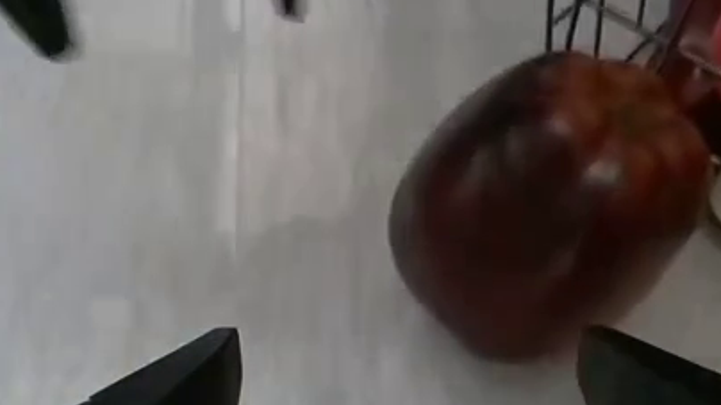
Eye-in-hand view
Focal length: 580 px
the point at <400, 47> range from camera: 23 centimetres
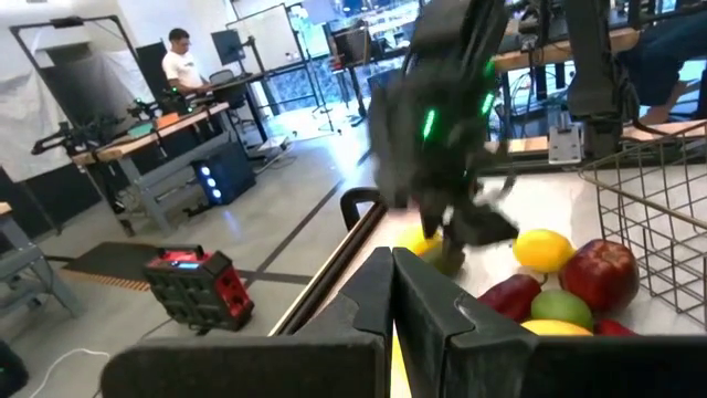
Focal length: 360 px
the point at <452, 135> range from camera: 31 centimetres
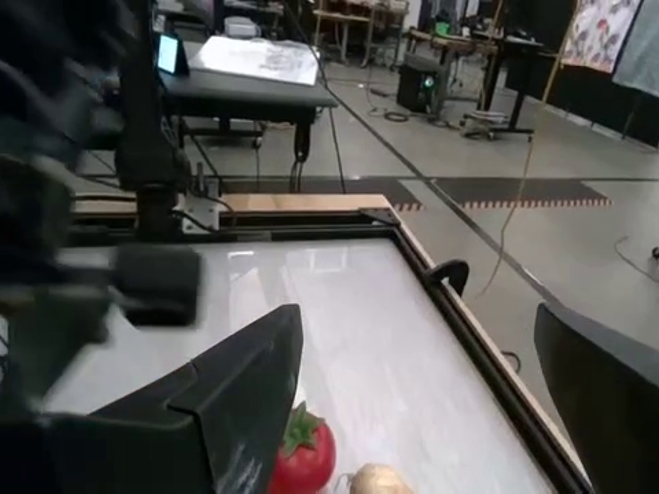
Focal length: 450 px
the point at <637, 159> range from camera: 468 centimetres
